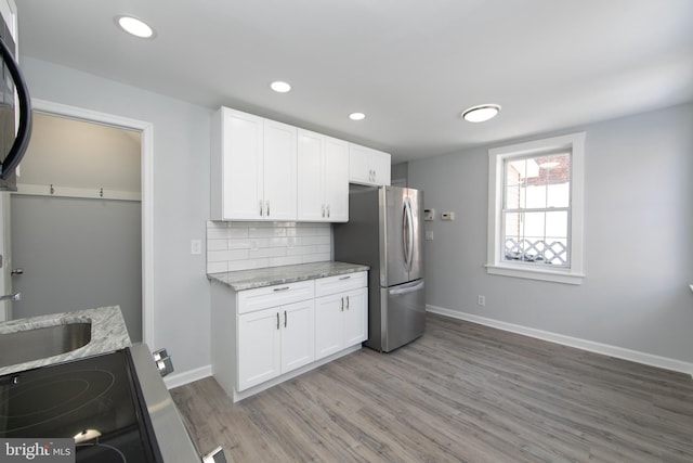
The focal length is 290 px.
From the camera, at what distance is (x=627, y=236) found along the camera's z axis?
2795mm

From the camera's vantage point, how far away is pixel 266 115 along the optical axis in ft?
8.96

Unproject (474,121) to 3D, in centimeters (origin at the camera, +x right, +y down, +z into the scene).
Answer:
(128, -109, 284)

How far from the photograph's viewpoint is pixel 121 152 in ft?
9.88

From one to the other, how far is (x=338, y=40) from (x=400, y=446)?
2.45 meters

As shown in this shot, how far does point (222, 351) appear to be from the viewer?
2.37m

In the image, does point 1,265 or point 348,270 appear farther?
point 348,270

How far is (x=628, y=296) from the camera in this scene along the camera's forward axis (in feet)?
9.19

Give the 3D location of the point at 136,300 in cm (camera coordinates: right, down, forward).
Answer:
(-227, 75, 310)

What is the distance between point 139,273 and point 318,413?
2455 millimetres

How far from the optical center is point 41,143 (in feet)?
8.57

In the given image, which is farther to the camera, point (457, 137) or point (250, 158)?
point (457, 137)

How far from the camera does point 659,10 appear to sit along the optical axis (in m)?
1.40

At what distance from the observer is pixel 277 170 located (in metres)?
2.66

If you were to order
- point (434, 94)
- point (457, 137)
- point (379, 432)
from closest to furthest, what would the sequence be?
point (379, 432) → point (434, 94) → point (457, 137)

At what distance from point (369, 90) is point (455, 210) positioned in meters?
2.44

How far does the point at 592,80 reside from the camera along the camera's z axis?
6.85 ft

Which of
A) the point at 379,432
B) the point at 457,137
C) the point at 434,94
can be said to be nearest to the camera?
the point at 379,432

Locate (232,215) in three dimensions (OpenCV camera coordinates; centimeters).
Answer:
(-96, -14, 239)

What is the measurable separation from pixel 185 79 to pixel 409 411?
2.89 meters

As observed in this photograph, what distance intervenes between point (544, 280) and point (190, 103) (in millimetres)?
4063

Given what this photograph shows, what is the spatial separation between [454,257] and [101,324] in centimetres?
388

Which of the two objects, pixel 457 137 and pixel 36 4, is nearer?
pixel 36 4
